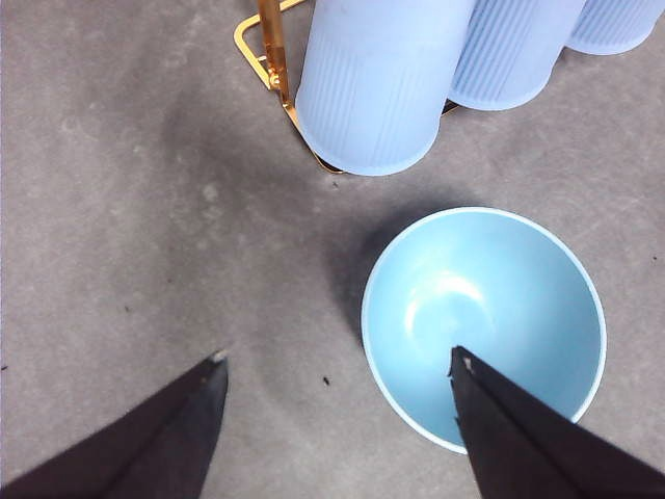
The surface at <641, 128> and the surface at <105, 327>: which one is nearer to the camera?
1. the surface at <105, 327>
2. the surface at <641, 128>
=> 1. the surface at <105, 327>
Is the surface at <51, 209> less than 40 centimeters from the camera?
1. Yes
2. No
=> 1. Yes
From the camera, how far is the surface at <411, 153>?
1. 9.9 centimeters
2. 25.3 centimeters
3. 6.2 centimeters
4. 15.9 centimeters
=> 2. 25.3 centimeters
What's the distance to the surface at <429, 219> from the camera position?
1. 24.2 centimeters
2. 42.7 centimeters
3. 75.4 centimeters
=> 1. 24.2 centimeters
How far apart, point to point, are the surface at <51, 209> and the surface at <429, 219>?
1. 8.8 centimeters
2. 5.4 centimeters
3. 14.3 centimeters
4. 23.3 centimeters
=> 4. 23.3 centimeters
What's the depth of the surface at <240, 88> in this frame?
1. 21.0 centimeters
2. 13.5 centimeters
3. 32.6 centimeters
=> 3. 32.6 centimeters
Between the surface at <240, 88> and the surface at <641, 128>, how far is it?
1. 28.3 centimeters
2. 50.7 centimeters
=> 1. 28.3 centimeters
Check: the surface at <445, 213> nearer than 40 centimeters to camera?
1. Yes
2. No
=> 1. Yes
